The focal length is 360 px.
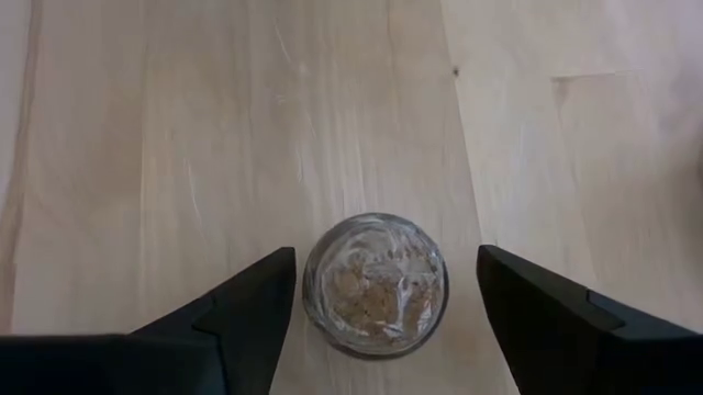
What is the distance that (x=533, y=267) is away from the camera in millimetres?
87

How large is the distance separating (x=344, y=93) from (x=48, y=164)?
129 millimetres

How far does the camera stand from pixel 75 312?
136 millimetres

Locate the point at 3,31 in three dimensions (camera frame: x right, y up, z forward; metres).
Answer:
(-0.159, 0.076, 0.161)

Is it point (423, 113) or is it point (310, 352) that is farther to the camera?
point (423, 113)

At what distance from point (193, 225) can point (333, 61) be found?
9.5 centimetres

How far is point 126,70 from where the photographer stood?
15.9cm

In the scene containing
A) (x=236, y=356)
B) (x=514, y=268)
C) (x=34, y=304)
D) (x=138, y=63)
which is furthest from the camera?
(x=138, y=63)

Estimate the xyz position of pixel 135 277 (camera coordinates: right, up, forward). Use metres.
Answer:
(-0.086, -0.031, 0.140)

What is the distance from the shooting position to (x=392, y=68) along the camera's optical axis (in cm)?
16.5

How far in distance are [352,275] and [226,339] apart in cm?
3.5

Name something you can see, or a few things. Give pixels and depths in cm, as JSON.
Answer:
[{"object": "small round jar", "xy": [374, 284], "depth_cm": 8.7}]

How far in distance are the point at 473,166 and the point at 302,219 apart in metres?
0.078

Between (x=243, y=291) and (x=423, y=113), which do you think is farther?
(x=423, y=113)

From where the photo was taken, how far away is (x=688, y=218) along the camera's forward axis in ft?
0.510

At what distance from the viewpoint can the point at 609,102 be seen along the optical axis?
16.7cm

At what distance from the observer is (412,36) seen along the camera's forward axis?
170mm

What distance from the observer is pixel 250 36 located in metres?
0.166
